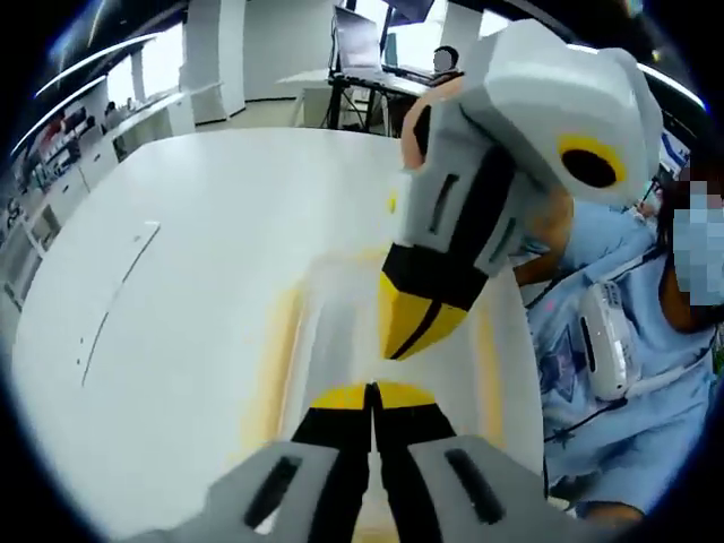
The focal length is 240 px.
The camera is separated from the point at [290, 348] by 206 millimeters.
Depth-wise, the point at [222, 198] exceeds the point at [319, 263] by 61 millimeters.
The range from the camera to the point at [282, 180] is 379 millimeters.
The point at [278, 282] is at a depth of 250 millimeters.
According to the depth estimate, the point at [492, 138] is 81 millimeters from the camera.
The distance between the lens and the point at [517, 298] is 279 millimeters.
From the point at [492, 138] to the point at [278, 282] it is 238 millimeters.
